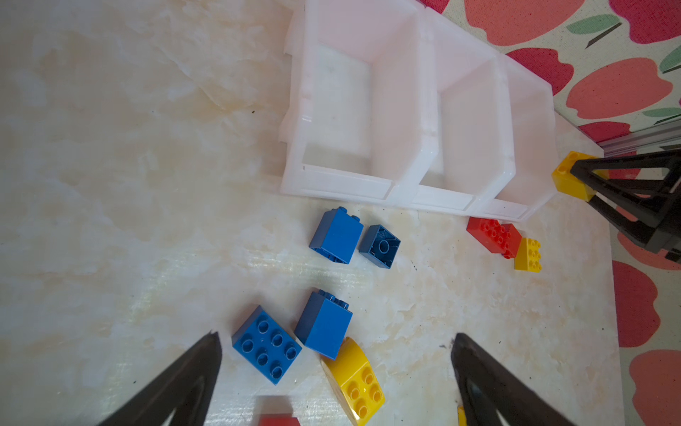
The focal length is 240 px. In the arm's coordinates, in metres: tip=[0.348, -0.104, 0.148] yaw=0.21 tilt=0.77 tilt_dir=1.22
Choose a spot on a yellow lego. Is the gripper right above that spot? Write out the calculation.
Yellow lego: at (568, 176)
Going straight down, the gripper lands at: (269, 292)
Error right in the image ≈ 0.240 m
Error up in the image ≈ 0.096 m
Image right, in the arm's axes = (cos(yaw), sin(yaw)) = (cos(0.21), sin(0.21)) = (0.978, 0.208)
Image up, in the arm's axes = (-sin(yaw), cos(yaw)) = (-0.208, 0.978)
Move = error right * image right + error up * image up = 0.240 * (0.978, 0.208) + 0.096 * (-0.208, 0.978) = (0.215, 0.144) m
Goal = tip + move = (0.348, -0.104) + (0.215, 0.144) = (0.563, 0.040) m
Distance to move = sqrt(0.215^2 + 0.144^2) = 0.259 m
Lined up (within 0.02 m)? 0.259 >= 0.02, so no
